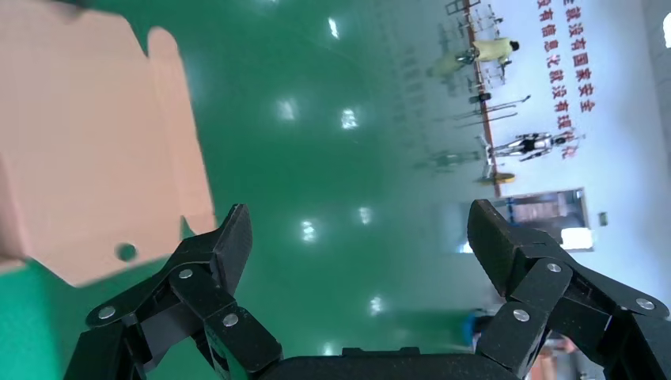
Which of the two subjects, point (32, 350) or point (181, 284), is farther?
point (32, 350)

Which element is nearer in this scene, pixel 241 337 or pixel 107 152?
pixel 241 337

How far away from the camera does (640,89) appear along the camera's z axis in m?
3.55

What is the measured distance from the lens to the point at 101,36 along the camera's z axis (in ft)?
1.36

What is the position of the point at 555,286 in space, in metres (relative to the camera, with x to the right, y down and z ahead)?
(0.058, 0.025, 0.091)

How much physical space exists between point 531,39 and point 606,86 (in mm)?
936

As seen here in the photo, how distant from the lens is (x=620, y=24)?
3605 mm

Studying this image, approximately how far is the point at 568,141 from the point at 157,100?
14.288 feet

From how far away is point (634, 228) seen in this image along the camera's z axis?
11.665ft

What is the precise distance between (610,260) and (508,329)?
459.9 centimetres

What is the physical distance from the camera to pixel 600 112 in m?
3.67

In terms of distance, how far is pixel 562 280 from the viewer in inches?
3.67

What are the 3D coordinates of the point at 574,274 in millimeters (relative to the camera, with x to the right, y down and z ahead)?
(70, 24, 101)

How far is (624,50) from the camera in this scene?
11.790 ft

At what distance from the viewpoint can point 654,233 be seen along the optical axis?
350.6 centimetres

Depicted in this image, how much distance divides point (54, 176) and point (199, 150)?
0.18 m

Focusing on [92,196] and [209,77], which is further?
[209,77]

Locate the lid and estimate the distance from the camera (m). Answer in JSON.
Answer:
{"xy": [87, 142], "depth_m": 0.387}
